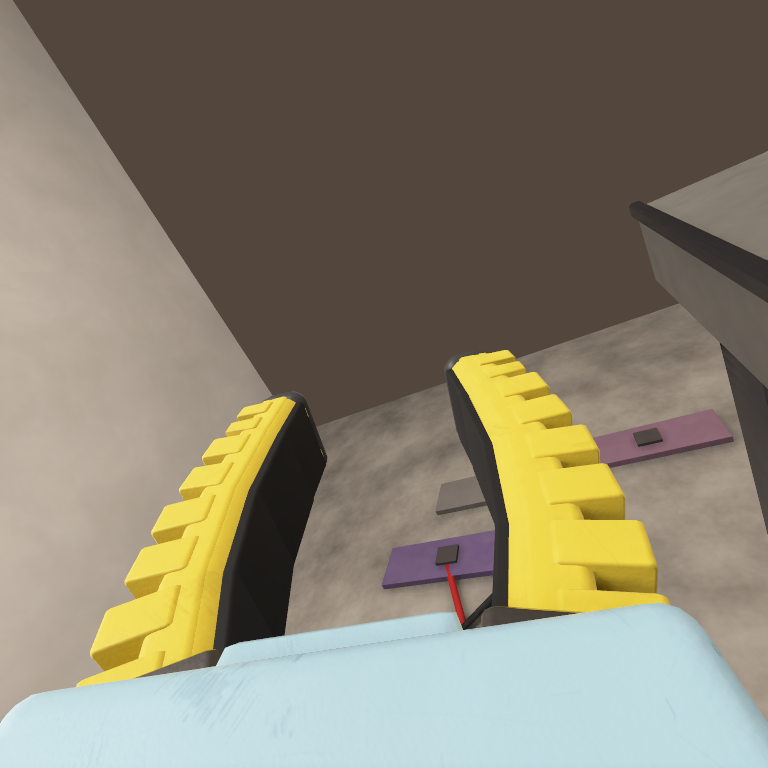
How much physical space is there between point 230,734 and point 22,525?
5.741ft

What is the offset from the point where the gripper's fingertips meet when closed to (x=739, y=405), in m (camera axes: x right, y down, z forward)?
(0.228, 0.002, 0.141)

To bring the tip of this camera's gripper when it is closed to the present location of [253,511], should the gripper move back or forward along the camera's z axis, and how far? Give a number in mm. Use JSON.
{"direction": "back", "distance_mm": 45}

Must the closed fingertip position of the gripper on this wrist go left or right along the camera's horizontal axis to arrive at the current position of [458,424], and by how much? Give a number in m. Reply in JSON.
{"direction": "right", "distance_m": 0.023}

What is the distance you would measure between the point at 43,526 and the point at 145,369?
713 mm

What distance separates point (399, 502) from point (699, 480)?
33.91 inches

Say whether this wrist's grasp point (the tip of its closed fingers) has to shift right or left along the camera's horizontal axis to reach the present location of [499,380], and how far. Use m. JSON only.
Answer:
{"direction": "right", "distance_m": 0.030}

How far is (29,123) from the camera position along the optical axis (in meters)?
1.779

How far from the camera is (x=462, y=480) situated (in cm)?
142.3

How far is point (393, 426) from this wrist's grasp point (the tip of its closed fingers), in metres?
1.942

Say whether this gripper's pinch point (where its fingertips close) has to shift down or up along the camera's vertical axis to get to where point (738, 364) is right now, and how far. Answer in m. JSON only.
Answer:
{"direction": "up", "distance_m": 0.023}

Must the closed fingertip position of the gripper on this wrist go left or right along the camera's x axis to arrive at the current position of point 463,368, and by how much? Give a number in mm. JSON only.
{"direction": "right", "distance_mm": 23}

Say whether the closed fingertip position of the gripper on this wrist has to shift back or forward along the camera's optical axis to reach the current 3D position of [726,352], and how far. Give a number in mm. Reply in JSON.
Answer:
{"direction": "forward", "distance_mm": 128}

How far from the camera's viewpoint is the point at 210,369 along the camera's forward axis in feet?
7.225

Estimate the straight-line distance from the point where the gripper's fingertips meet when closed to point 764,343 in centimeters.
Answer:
13.1

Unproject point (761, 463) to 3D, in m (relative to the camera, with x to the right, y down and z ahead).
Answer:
(0.239, 0.050, 0.279)

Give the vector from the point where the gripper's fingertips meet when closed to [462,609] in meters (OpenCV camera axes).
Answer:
(0.181, 0.508, 0.872)

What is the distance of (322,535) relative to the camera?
1568 mm

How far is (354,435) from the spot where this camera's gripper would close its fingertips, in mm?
2079

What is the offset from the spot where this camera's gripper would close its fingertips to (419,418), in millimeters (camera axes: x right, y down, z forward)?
(163, 147, 1873)
